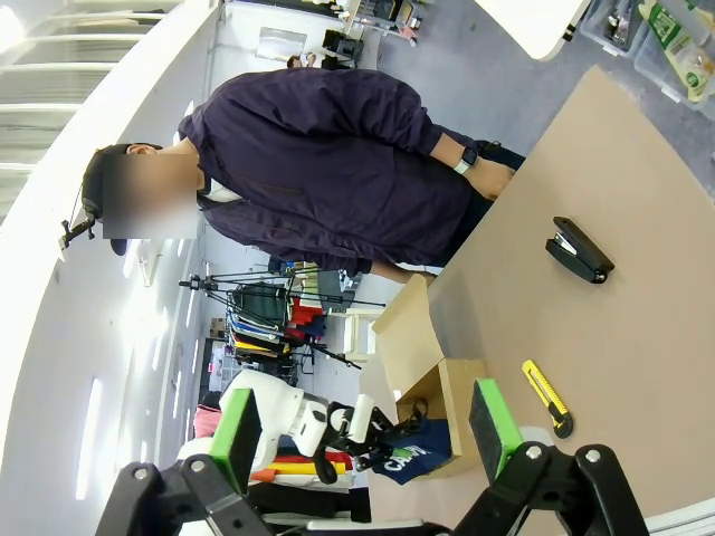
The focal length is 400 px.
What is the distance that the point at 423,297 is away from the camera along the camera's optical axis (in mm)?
806

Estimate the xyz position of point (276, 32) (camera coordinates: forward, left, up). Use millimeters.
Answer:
(4311, 1001, 3018)

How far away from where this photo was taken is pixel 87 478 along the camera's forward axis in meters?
2.63

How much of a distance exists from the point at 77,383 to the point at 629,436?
3.60m

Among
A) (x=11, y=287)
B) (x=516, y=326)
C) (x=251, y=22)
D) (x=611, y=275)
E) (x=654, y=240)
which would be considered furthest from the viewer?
(x=251, y=22)

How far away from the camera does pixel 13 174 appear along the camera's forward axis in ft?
8.29

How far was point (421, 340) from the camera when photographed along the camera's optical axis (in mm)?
795

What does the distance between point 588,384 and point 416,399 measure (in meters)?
0.44

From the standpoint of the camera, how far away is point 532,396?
0.58 metres

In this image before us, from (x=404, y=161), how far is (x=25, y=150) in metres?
3.67

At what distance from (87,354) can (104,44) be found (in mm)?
3315

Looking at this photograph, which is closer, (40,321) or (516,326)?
(516,326)

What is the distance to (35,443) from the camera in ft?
6.32

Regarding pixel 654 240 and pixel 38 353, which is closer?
pixel 654 240

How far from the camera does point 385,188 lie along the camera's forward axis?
86.4cm

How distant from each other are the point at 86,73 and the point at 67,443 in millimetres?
3543

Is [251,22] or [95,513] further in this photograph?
[251,22]

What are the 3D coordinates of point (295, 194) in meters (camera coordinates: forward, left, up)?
(0.846, 0.132, 0.175)

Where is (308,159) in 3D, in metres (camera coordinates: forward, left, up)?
(0.810, 0.100, 0.244)

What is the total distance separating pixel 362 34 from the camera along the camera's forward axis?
4437 mm

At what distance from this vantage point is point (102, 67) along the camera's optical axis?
10.522 feet

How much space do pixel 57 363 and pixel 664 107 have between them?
376.3 centimetres

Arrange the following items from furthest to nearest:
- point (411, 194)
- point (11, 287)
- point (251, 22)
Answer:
point (251, 22), point (11, 287), point (411, 194)
